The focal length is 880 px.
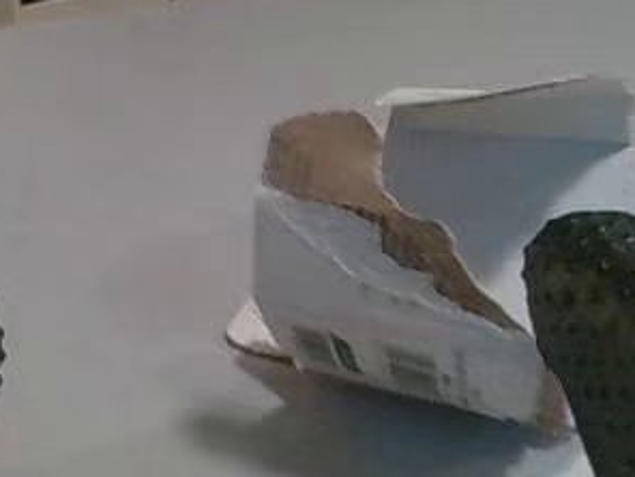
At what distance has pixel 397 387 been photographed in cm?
19.6

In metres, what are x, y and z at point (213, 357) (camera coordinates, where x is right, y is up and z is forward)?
(-0.030, -0.034, 0.246)

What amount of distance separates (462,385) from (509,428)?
49 mm

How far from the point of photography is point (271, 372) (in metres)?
0.242

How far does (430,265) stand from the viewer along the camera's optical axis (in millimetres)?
169

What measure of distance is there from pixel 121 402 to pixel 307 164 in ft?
0.305

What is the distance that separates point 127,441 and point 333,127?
3.84 inches

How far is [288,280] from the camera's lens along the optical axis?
0.611ft

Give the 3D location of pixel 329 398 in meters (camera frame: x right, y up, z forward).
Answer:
(0.003, -0.042, 0.233)

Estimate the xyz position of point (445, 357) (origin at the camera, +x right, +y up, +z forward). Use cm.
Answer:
(2.5, -2.4, 17.9)

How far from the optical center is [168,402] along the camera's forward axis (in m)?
0.229

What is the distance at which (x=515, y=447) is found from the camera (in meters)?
0.221

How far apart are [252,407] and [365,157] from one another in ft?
0.281

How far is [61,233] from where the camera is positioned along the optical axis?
0.304m

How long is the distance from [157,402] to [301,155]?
8.9 cm

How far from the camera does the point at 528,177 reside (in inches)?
9.78

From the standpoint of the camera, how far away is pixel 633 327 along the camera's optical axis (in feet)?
0.278

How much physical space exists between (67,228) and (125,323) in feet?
0.214
